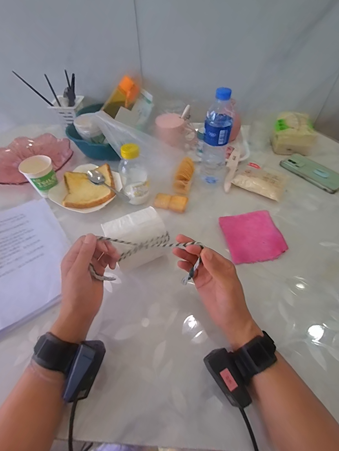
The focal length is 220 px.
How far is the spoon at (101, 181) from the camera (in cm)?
56.8
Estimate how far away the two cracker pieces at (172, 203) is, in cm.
54.4
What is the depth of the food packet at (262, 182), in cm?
58.2
